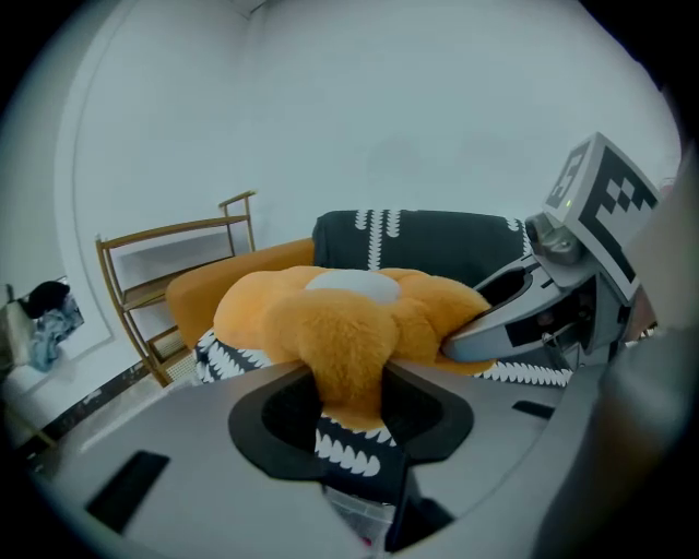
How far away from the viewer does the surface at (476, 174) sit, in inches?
20.5 in

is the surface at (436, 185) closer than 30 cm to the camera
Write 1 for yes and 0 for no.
0

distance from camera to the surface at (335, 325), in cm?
8.5 cm

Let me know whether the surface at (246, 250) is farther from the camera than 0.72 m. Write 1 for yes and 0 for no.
1

